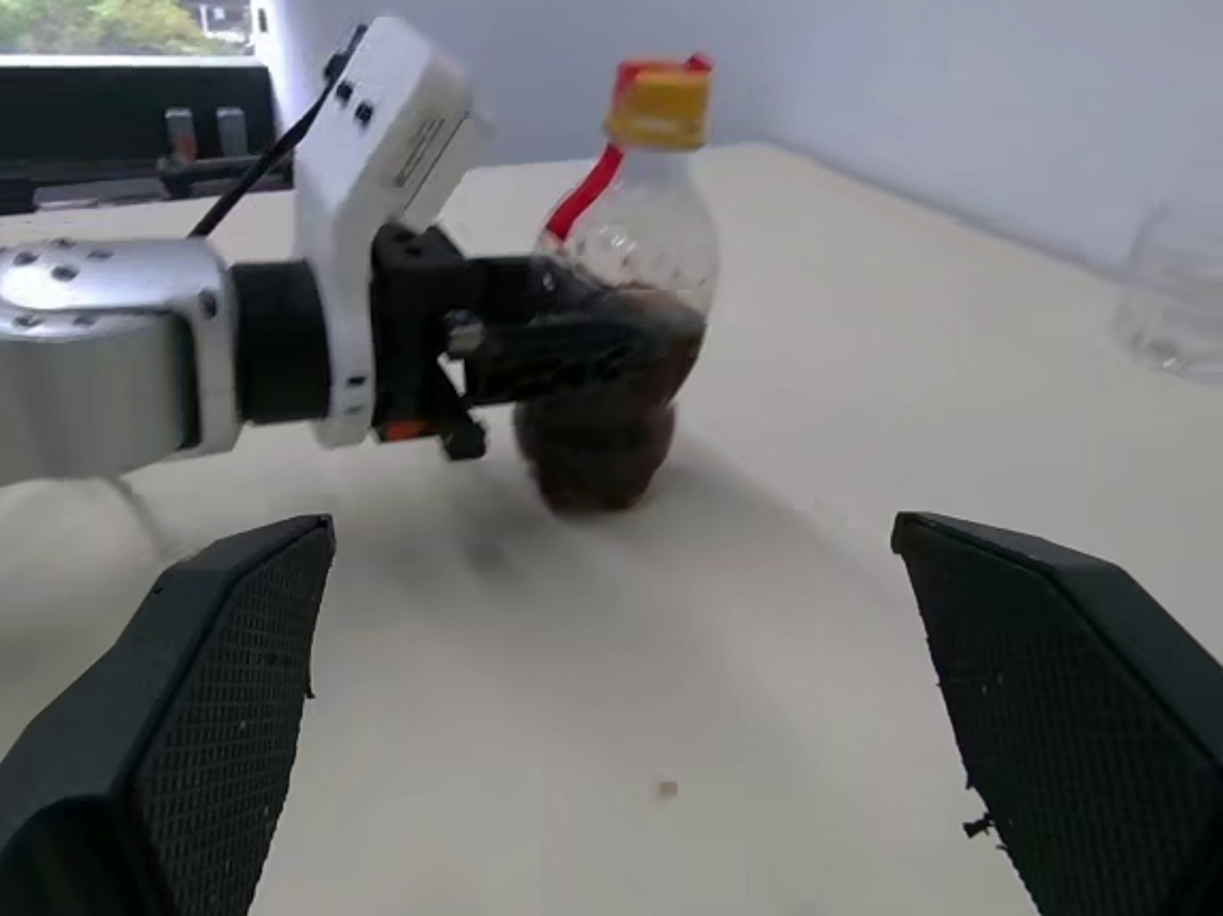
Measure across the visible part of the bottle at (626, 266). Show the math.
Physical size ~ 16.1 cm
Edges: (593, 511), (655, 59)
Apparent size = sqrt((655 - 593)**2 + (511 - 59)**2) = 456 px
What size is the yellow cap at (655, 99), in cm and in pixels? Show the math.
Physical size ~ 2.8 cm
Edges: (615, 96), (708, 105)
Apparent size = sqrt((708 - 615)**2 + (105 - 96)**2) = 93 px
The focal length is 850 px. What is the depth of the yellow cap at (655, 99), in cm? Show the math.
Depth = focal length * physical size / apparent size = 850 * 2.8 / 93 = 25.6 cm
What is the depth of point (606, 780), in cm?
22.9
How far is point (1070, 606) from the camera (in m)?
0.072
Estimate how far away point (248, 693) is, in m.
0.076
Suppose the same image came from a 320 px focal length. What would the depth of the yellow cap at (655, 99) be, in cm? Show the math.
Depth = focal length * physical size / apparent size = 320 * 2.8 / 93 = 9.6 cm
